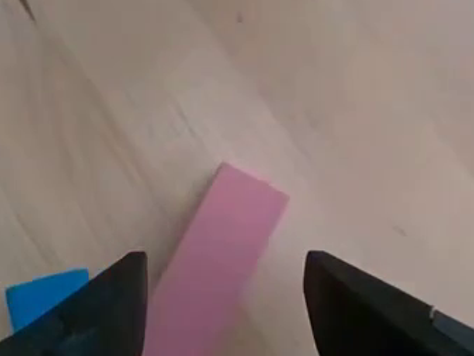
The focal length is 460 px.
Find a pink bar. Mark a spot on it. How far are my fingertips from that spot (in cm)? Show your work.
Where the fingertips would meet: at (232, 275), depth ≈ 10.9 cm
Pink bar: at (211, 279), depth ≈ 14.5 cm
Forward = object depth - fingertip depth = 14.5 - 10.9 = 3.6 cm
Right of the fingertips ≈ -0.3 cm
Down from the fingertips ≈ 0.7 cm
Straight-line distance = √(forward² + right² + down²) = √(3.6² + (-0.3)² + 0.7²) = 3.7 cm
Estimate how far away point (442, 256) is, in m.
0.157
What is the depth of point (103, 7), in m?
0.167
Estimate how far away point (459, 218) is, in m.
0.159
